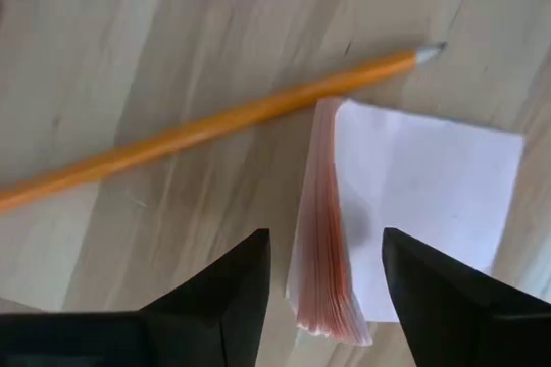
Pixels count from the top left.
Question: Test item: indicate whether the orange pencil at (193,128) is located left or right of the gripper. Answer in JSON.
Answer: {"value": "left"}

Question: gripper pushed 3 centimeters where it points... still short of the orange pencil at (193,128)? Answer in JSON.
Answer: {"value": false}

